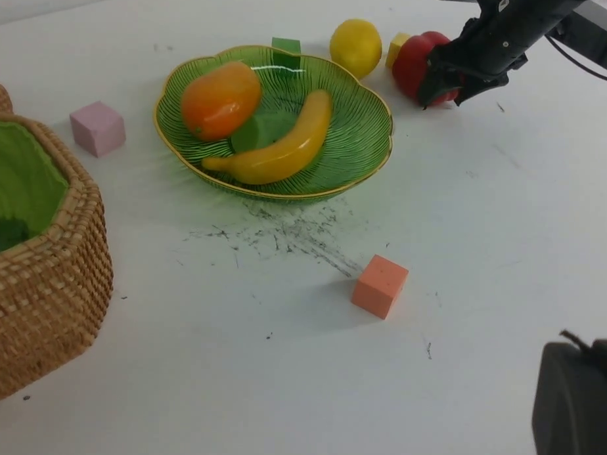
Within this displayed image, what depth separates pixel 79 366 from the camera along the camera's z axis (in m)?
0.47

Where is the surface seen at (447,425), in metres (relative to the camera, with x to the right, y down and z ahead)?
(0.118, 0.162, 0.476)

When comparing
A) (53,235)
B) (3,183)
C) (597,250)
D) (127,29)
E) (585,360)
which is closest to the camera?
(585,360)

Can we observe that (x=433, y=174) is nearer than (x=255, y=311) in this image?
No

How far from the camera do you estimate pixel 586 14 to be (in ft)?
3.62

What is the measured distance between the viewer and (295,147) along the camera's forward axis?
2.004 ft

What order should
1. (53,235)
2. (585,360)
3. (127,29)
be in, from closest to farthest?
(585,360), (53,235), (127,29)

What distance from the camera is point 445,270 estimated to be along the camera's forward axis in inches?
23.19

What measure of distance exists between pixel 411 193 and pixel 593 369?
1.864ft

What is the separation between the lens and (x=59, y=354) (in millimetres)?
452

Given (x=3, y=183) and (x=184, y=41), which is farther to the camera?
(x=184, y=41)

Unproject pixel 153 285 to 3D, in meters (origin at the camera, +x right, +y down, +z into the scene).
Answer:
(-0.130, 0.050, 0.529)

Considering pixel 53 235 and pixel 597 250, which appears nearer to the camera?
pixel 53 235

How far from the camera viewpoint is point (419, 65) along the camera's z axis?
28.64 inches

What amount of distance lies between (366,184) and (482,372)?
24.4 cm

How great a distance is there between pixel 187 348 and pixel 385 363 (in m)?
0.17

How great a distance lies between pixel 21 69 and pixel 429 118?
0.48 meters

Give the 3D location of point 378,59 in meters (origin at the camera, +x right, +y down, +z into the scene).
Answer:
(0.097, -0.216, 0.759)

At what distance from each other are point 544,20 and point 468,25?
0.322 feet

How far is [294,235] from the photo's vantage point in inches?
23.31

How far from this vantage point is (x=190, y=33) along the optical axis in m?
0.81

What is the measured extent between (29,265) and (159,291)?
6.23 inches

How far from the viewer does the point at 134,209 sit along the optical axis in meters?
0.58
